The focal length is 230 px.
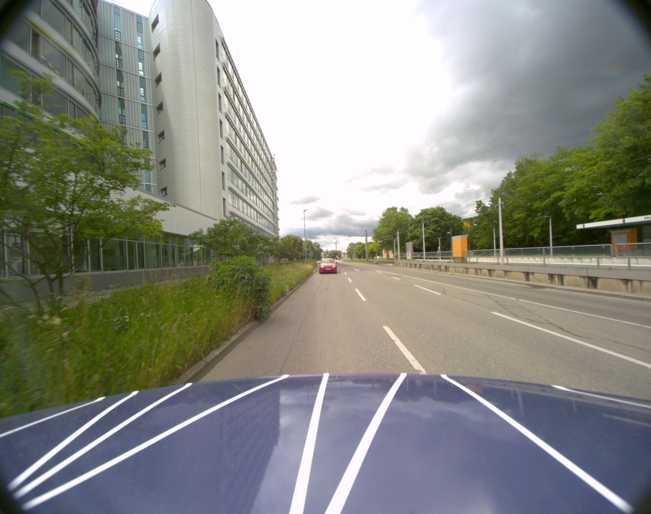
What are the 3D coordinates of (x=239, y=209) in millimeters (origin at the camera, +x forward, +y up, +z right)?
(34291, 7531, -13038)

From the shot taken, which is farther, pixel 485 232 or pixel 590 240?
pixel 485 232

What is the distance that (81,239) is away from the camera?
13.5 ft

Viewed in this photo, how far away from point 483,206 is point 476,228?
906cm

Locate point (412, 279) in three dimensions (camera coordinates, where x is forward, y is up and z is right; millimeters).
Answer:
(15003, -1332, 5617)

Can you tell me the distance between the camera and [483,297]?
868 cm

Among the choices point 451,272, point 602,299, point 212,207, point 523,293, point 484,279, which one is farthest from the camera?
point 212,207

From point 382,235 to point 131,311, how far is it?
7288cm

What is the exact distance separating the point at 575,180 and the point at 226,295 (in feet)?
129

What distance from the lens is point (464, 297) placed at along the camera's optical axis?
871cm

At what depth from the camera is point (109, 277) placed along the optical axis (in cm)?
1227

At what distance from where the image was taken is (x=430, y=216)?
204 feet

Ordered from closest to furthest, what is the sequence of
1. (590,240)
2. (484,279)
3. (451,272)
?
1. (484,279)
2. (451,272)
3. (590,240)

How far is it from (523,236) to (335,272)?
103ft

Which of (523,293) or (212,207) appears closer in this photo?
(523,293)

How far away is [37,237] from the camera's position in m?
3.41

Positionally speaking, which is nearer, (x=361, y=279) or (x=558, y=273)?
(x=558, y=273)

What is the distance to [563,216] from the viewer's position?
102ft

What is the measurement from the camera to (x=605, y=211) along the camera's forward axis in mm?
22006

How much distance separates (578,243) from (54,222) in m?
45.5

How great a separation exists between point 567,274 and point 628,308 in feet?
10.3

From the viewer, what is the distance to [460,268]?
54.0 feet

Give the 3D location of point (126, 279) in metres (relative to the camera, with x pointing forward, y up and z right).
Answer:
(13.35, -1.19, -11.70)
